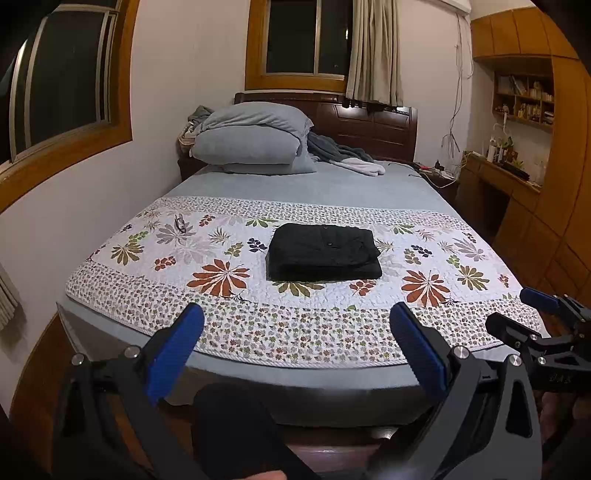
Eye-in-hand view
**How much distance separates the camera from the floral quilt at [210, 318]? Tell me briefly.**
That's 47.2 centimeters.

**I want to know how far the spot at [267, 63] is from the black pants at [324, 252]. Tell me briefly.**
Around 217.2 centimeters, point to point.

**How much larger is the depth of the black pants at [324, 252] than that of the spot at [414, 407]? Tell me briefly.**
26.5 centimeters, approximately.

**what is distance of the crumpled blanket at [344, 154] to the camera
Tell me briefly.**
Somewhere near 160.9 centimeters.

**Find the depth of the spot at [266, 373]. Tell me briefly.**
The spot at [266, 373] sits about 39.2 centimeters away.

